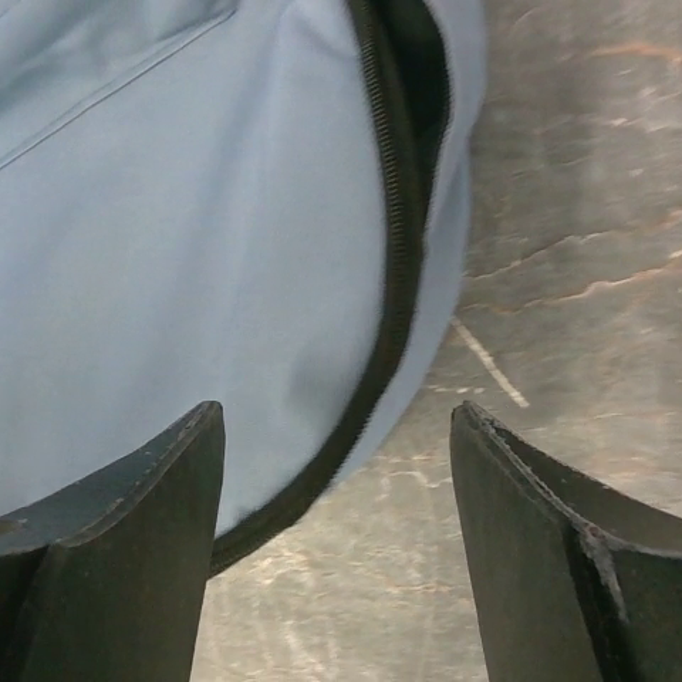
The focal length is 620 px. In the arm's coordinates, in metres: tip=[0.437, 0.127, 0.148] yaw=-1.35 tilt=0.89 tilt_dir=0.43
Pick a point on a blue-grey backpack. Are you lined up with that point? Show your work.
Blue-grey backpack: pixel (110, 199)
Spot straight below the gripper: (366, 397)
Offset right in the picture ≈ -0.103 m
Offset up in the picture ≈ 0.068 m
Picture right, in the arm's axes = (cos(yaw), sin(yaw)) = (cos(-1.35), sin(-1.35)) = (0.219, -0.976)
Picture up, in the arm's axes = (-sin(yaw), cos(yaw)) = (0.976, 0.219)
Move = offset right × picture right + offset up × picture up = -0.103 × (0.219, -0.976) + 0.068 × (0.976, 0.219) = (0.044, 0.115) m
Goal = tip + move = (0.437, 0.127) + (0.044, 0.115) = (0.481, 0.242) m
Distance to move = √(0.044² + 0.115²) = 0.123 m
Lined up (within 0.02 m)? 0.123 ≥ 0.02, so no
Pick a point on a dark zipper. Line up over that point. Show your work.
Dark zipper: pixel (407, 181)
Spot straight below the gripper: (366, 397)
Offset right in the picture ≈ 0.013 m
Offset up in the picture ≈ 0.062 m
Picture right, in the arm's axes = (cos(yaw), sin(yaw)) = (cos(-1.35), sin(-1.35)) = (0.219, -0.976)
Picture up, in the arm's axes = (-sin(yaw), cos(yaw)) = (0.976, 0.219)
Move = offset right × picture right + offset up × picture up = 0.013 × (0.219, -0.976) + 0.062 × (0.976, 0.219) = (0.063, 0.001) m
Goal = tip + move = (0.437, 0.127) + (0.063, 0.001) = (0.500, 0.128) m
Distance to move = √(0.063² + 0.001²) = 0.063 m
Lined up before the move (within 0.02 m)? 0.063 ≥ 0.02, so no
